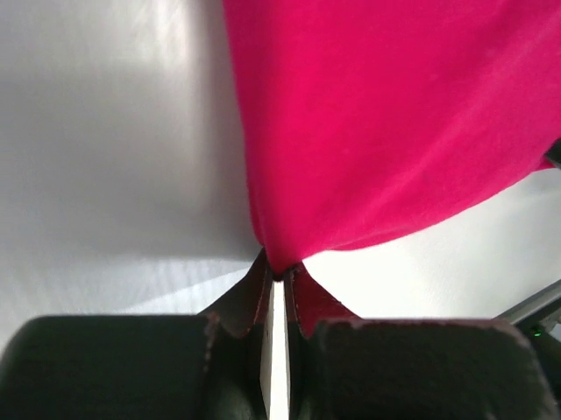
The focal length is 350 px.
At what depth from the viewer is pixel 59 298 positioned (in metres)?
0.115

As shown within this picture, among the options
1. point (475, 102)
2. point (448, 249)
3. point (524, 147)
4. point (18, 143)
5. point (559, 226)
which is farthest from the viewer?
point (559, 226)

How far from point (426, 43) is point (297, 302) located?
0.333 ft

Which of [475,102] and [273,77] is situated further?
[475,102]

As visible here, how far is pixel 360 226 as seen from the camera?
0.499 ft

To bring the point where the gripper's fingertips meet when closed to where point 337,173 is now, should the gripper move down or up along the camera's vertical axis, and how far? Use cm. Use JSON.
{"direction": "up", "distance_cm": 3.2}

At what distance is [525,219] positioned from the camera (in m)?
0.271

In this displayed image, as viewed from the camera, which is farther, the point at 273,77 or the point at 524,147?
the point at 524,147

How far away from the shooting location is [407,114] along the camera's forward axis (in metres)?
0.133

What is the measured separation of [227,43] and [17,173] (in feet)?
0.220

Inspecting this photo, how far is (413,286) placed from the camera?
237 millimetres

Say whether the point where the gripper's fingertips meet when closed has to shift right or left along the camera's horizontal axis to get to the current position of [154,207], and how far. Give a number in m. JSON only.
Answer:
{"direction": "left", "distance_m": 0.040}

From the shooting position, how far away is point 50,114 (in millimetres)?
87

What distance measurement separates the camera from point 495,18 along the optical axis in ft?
0.420

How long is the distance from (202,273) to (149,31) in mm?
87

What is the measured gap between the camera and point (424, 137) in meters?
0.141

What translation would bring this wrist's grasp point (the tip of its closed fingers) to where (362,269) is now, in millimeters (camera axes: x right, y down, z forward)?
(49, 15, 46)

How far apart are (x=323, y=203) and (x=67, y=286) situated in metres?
0.096

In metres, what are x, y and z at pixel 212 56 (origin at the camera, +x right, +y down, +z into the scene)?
(-0.019, -0.045, 0.098)

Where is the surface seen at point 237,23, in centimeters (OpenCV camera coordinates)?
(-1.2, -5.3, 9.4)

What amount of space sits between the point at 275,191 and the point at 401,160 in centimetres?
5.5

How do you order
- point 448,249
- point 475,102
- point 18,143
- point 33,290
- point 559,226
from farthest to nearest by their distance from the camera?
1. point 559,226
2. point 448,249
3. point 475,102
4. point 33,290
5. point 18,143

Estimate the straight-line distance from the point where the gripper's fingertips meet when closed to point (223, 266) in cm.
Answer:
2.4

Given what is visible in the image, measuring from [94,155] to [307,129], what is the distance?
0.217 feet

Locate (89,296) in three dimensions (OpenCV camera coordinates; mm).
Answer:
(-67, 29, 120)

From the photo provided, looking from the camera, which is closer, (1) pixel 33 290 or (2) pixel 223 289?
(1) pixel 33 290

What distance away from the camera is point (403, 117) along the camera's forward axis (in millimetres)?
133
